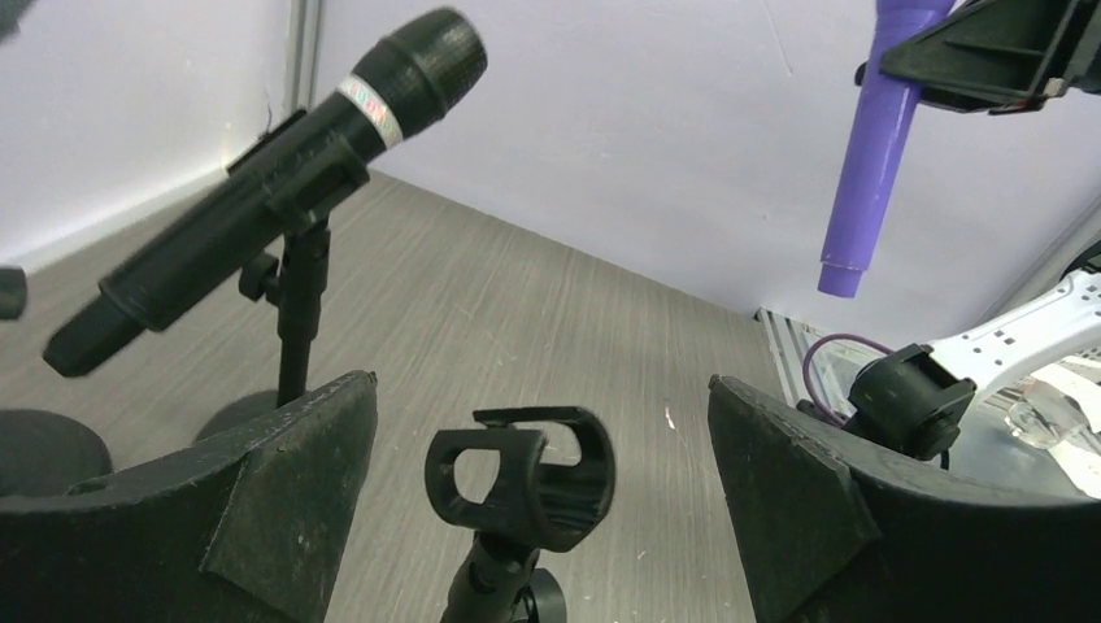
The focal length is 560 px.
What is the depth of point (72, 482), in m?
0.311
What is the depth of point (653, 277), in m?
0.834
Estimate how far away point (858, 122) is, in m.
0.357
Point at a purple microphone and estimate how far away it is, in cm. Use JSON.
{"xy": [888, 139], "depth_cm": 34.9}
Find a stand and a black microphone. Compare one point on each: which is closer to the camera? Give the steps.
Stand: pixel (556, 509), depth ~ 15.8 cm
Black microphone: pixel (300, 171), depth ~ 24.1 cm
Compare the depths: 15.8 < 24.1
Closer to the camera: stand
